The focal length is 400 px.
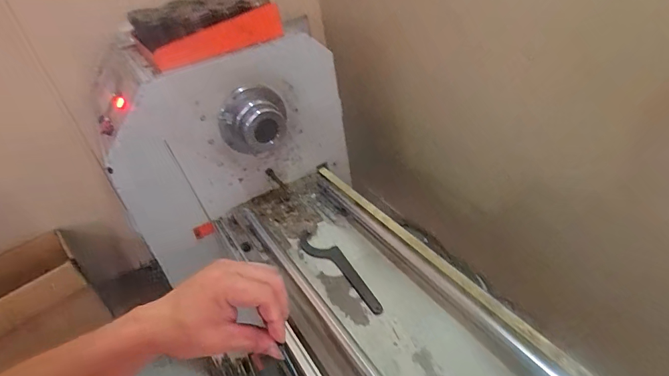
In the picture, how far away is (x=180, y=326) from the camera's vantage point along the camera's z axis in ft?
1.073

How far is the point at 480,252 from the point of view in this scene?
158.9 cm

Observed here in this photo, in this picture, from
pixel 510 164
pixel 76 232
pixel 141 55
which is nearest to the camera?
pixel 141 55

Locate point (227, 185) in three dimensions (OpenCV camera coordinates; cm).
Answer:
(-32.1, -0.7, 119.7)

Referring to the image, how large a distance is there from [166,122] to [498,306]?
88.5 cm

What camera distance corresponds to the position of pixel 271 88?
109.2cm

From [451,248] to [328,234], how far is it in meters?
0.824

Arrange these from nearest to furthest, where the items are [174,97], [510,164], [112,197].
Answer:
[174,97] → [510,164] → [112,197]

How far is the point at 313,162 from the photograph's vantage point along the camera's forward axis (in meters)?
1.306

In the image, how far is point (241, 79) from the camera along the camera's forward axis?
3.452 ft

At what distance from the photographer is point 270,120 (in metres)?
1.081

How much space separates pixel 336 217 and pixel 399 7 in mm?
939

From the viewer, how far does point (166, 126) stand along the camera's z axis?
1019 millimetres

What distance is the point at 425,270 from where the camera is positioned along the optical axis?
0.936m

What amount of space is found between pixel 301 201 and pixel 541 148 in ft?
2.697

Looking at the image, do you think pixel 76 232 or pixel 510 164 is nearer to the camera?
pixel 510 164

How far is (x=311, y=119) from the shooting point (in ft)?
3.989

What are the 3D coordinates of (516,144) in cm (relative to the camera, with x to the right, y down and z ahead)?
(62.1, -15.0, 136.2)

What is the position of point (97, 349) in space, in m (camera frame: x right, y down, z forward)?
(-0.199, 0.136, 0.334)

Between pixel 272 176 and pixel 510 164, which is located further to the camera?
pixel 510 164

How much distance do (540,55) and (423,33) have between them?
588mm

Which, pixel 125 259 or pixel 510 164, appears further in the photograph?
pixel 125 259

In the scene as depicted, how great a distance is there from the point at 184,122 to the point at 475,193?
1110mm
